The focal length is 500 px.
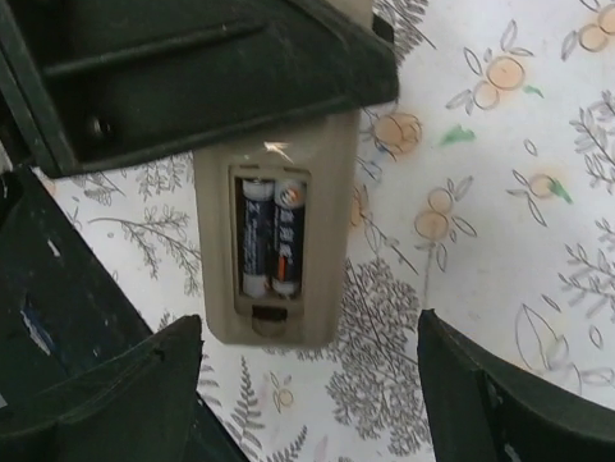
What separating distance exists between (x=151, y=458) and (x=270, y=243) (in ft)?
0.237

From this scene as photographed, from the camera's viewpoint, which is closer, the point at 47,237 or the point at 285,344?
the point at 285,344

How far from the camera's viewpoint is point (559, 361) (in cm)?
17.9

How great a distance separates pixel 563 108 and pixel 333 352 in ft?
0.425

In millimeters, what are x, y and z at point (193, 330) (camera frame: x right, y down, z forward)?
(-32, 28, 139)

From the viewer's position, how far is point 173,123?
0.406 feet

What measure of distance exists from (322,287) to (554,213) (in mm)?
89

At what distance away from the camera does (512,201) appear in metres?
0.184

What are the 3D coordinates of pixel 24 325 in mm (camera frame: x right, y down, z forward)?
(-167, 56, 293)

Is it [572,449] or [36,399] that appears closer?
[572,449]

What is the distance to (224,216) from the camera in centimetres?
15.3

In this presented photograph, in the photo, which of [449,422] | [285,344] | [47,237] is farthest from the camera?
[47,237]

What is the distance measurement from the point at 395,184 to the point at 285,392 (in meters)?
0.105

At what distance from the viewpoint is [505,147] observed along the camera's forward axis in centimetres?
18.5

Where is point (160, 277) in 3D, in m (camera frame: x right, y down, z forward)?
(-0.073, 0.023, 0.251)

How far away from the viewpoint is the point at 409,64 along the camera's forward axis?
0.197m

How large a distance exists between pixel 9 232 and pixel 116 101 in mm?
221

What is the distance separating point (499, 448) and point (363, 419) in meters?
0.136

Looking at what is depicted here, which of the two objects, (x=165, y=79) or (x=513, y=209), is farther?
(x=513, y=209)

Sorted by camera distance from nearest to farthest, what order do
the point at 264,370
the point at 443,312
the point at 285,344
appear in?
the point at 285,344 → the point at 443,312 → the point at 264,370

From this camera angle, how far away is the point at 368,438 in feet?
0.689

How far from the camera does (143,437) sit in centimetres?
9.8

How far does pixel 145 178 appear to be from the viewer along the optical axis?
0.825 feet
